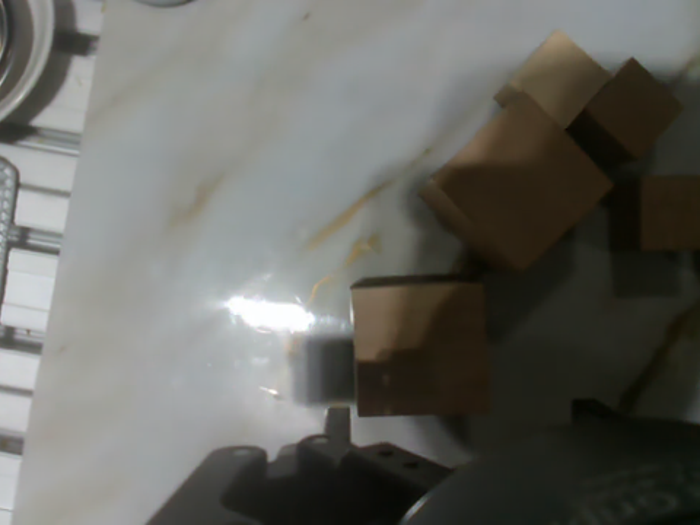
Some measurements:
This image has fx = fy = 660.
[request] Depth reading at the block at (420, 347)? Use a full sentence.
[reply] The distance between the lens and the block at (420, 347) is 9.8 inches.
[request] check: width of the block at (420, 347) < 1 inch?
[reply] No
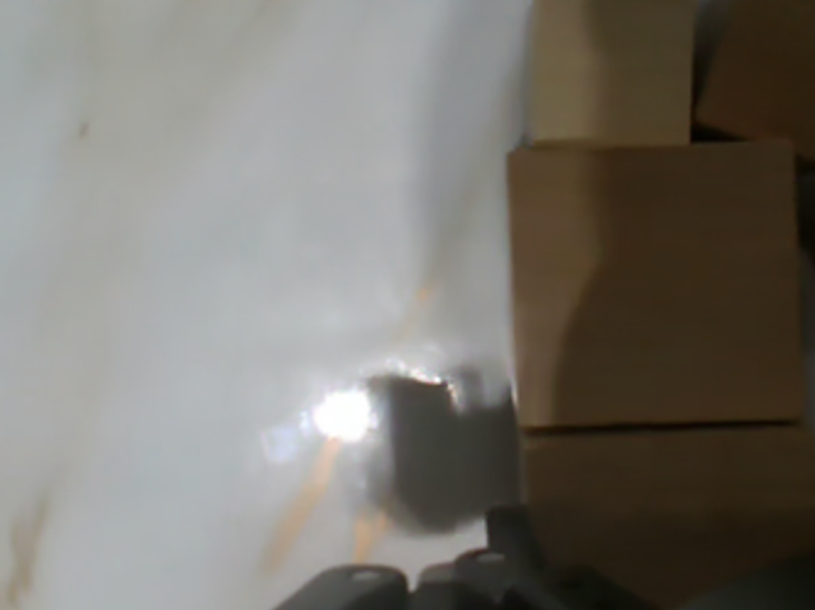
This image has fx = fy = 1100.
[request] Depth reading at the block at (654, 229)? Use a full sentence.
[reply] The distance between the lens and the block at (654, 229) is 7.5 inches.
